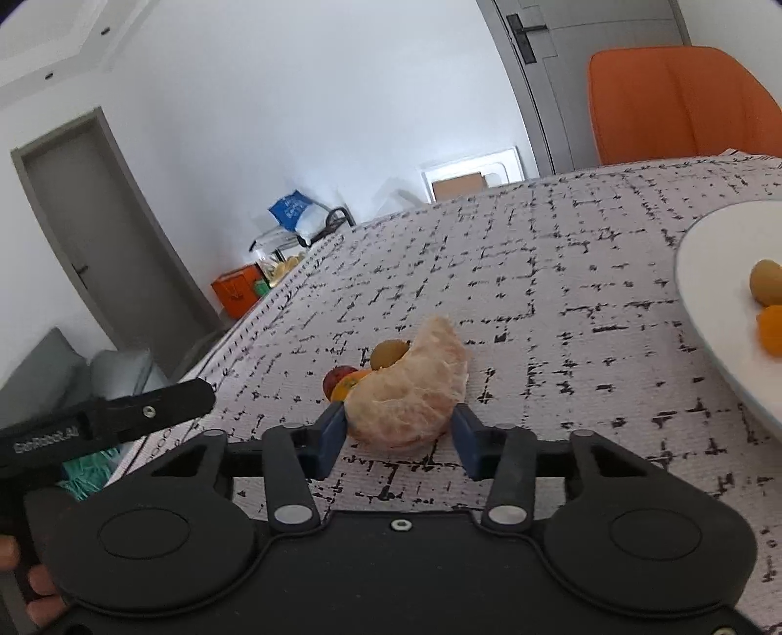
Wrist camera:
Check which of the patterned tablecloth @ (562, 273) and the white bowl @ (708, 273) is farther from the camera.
the patterned tablecloth
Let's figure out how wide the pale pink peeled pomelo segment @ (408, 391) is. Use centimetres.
3.9 cm
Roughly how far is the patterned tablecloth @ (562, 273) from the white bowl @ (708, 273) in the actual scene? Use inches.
4.1 in
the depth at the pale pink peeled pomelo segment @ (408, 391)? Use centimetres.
16.1 cm
